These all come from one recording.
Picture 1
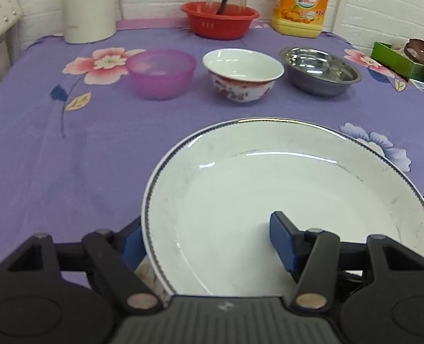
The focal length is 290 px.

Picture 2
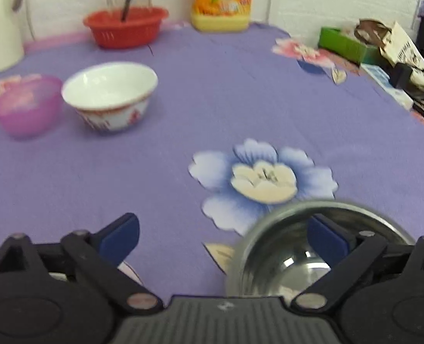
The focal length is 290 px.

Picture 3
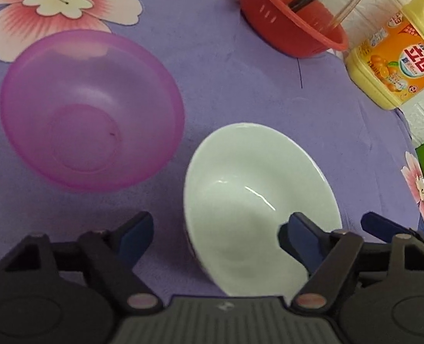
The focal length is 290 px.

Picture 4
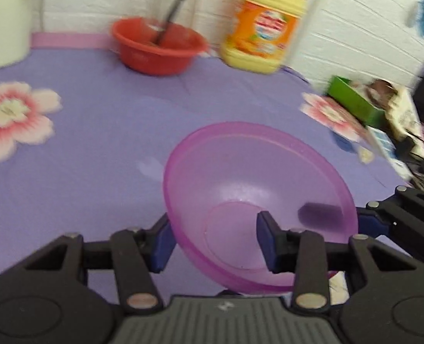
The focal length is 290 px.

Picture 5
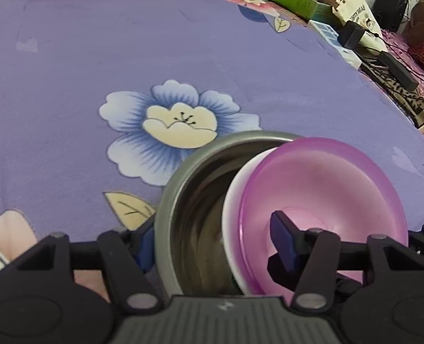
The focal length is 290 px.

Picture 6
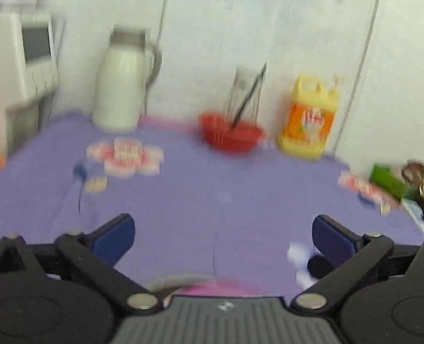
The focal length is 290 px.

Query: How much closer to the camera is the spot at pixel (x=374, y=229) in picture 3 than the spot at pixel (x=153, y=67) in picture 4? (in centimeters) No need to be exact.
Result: 24 cm
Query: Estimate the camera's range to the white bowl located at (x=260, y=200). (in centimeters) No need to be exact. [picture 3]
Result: around 20 cm
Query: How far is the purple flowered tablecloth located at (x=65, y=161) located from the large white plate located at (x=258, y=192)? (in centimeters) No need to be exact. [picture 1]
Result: around 21 cm
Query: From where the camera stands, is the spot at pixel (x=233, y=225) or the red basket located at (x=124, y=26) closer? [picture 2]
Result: the spot at pixel (x=233, y=225)
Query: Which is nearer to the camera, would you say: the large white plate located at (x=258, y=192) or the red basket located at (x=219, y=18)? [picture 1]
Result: the large white plate
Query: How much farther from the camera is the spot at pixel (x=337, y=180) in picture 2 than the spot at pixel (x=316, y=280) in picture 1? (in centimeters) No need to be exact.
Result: 21 cm
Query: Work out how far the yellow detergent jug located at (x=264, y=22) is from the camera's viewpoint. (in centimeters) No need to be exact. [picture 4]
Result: around 54 cm
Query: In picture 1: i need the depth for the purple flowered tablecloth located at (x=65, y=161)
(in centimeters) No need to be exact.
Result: around 28 cm
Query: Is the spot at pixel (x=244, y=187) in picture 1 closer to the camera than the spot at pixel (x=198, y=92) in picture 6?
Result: yes
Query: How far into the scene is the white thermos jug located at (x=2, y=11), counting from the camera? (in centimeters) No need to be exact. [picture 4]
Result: around 31 cm
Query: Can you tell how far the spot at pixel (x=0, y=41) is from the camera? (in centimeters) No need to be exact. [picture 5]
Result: around 27 cm
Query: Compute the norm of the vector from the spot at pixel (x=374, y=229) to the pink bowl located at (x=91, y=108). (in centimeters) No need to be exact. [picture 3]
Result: around 24 cm
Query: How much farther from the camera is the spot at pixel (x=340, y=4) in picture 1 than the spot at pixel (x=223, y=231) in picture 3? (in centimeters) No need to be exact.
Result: 56 cm
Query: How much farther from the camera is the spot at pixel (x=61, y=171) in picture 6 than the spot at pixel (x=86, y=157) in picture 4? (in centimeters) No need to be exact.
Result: 15 cm
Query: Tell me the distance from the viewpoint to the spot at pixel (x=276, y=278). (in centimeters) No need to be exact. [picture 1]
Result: around 14 cm
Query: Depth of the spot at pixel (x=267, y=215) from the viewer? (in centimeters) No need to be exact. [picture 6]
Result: around 49 cm
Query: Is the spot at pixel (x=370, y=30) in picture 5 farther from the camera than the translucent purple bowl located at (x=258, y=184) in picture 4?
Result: yes
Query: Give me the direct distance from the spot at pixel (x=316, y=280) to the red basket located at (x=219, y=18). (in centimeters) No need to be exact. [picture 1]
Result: around 58 cm
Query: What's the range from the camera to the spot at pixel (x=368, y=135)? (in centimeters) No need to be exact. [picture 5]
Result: around 30 cm
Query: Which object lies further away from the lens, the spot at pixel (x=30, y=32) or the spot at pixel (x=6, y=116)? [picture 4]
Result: the spot at pixel (x=30, y=32)
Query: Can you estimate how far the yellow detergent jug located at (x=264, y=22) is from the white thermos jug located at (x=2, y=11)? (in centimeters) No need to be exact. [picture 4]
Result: around 50 cm
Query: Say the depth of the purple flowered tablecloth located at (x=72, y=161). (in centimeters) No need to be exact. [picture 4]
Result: around 29 cm
